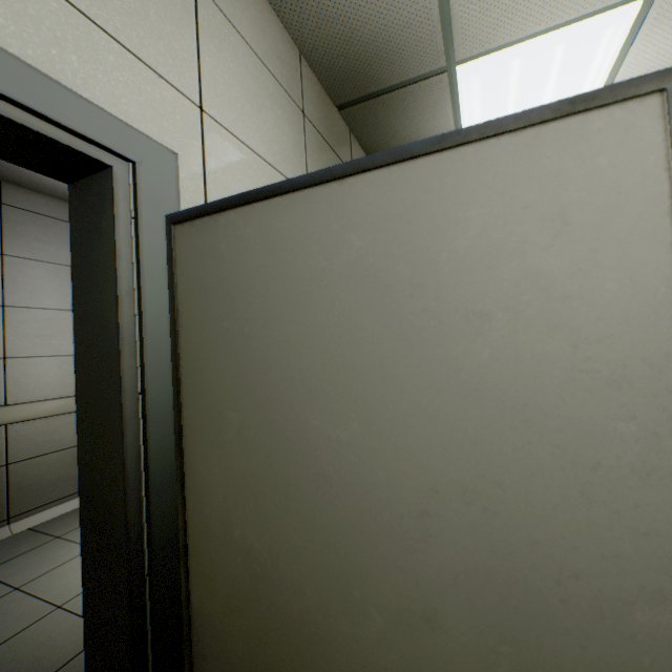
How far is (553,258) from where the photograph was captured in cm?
62

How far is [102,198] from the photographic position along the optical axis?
3.02ft

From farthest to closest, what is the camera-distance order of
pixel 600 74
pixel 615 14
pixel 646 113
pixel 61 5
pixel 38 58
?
pixel 600 74
pixel 615 14
pixel 61 5
pixel 38 58
pixel 646 113

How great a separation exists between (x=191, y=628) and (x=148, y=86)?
1611mm

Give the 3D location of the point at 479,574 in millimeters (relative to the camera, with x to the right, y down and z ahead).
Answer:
(286, 477, 671)

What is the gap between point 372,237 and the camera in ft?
2.51

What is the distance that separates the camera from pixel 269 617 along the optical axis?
870 mm

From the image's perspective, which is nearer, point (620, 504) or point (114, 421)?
point (620, 504)

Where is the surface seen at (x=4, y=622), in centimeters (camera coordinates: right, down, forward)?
(-200, 173, 203)

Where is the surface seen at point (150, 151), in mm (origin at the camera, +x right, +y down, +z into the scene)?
(-545, -541, 987)

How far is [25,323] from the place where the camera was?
329cm

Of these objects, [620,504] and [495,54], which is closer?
[620,504]

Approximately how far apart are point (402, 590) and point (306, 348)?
578 mm

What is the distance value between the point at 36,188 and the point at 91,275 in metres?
3.57

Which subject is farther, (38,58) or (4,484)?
(4,484)

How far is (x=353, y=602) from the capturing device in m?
0.78

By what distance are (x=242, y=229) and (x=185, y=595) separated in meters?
1.06

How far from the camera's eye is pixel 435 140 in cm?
70

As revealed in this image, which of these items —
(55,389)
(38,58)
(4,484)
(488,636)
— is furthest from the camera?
(55,389)

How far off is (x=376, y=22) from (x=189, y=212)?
1717 millimetres

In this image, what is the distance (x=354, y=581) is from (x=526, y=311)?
0.71m

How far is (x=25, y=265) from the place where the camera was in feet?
10.9

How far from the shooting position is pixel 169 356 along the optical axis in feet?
3.28
